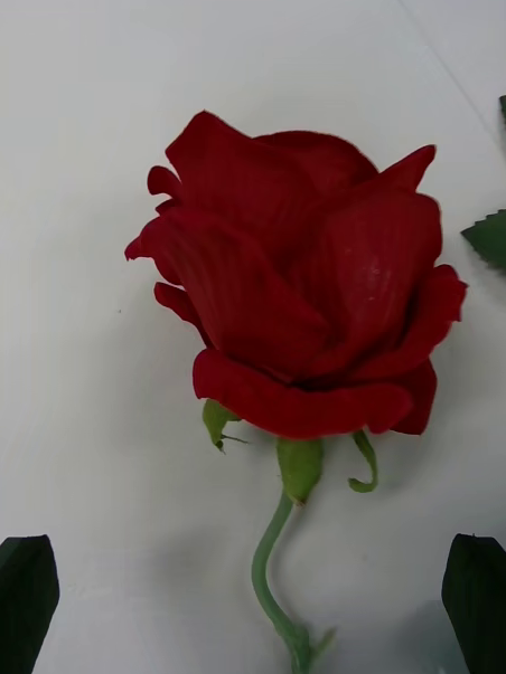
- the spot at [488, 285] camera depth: 0.148 m.
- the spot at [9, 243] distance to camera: 0.164 m.
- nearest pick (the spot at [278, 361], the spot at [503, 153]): The spot at [278, 361].
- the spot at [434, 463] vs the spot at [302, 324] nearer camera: The spot at [302, 324].
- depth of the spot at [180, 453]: 0.148 m.
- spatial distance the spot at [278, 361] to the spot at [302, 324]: 0.011 m.
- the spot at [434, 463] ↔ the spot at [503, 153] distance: 0.111 m.
